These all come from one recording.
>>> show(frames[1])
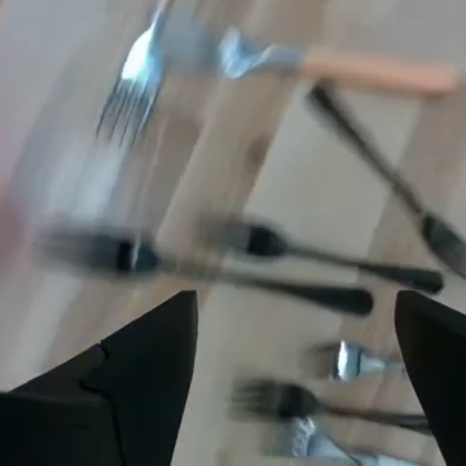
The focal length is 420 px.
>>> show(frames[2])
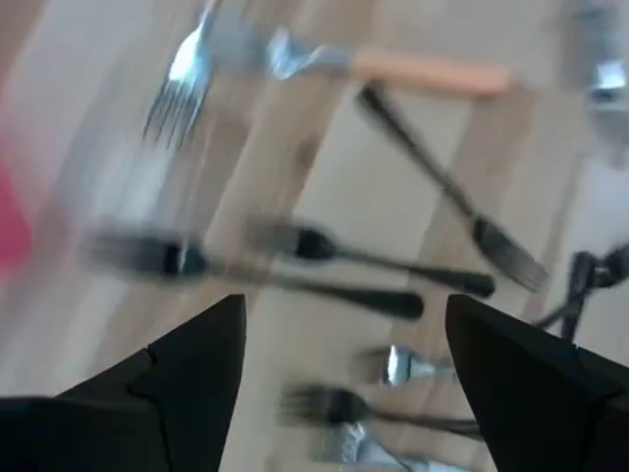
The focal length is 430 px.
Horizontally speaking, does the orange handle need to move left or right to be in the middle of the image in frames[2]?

Left.

